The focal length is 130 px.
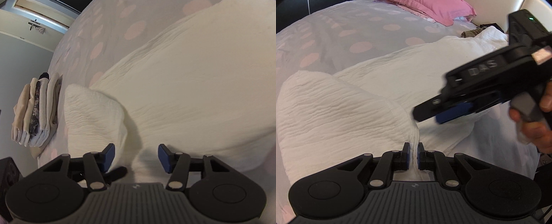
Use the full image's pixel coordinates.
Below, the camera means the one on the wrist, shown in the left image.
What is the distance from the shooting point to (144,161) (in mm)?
197

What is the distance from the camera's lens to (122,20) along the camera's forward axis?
1.184 ft

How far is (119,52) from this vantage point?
0.32 metres

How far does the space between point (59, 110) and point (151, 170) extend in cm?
46.5

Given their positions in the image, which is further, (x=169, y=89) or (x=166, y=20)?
(x=166, y=20)

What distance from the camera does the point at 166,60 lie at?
22.1 cm

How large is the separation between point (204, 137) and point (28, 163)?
187.0 cm

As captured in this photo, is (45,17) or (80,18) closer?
(80,18)

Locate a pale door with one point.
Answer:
[18, 24]

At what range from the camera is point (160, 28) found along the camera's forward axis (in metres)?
0.25

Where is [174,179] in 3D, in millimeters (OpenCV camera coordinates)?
(19, 35, 62)

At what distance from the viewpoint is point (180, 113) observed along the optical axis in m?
0.18

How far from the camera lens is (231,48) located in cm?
14.9

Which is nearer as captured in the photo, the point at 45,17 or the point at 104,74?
the point at 104,74

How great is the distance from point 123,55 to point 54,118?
38.9cm

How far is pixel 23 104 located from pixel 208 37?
643 millimetres

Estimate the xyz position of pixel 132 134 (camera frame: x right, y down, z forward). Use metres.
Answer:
(-0.010, 0.037, 0.226)

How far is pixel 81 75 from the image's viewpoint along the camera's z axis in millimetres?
427
